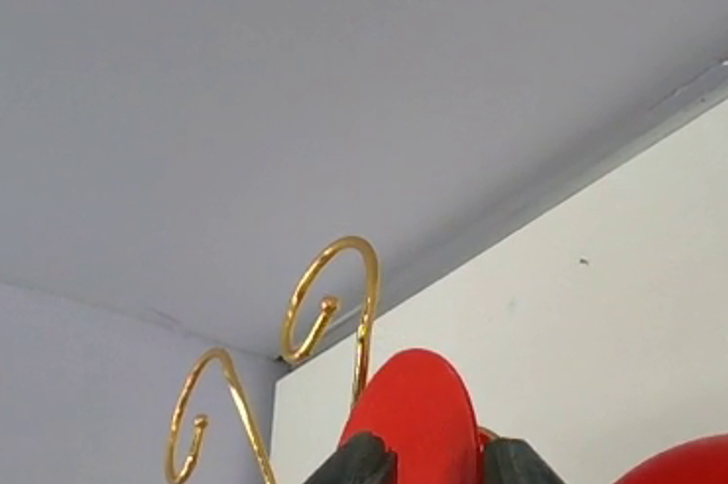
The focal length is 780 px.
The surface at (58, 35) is 407 millimetres above the work surface.
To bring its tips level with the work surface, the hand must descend 359 millimetres.
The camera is 450 millimetres above the work surface.
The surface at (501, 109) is 97 millimetres above the work surface.
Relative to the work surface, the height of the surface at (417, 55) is 190 millimetres.
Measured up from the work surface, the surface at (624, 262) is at 0 millimetres.
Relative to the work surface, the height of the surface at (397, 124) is 154 millimetres.
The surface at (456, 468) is 357 millimetres above the work surface.
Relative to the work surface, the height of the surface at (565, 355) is 0 millimetres.
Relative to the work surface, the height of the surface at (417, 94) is 163 millimetres.
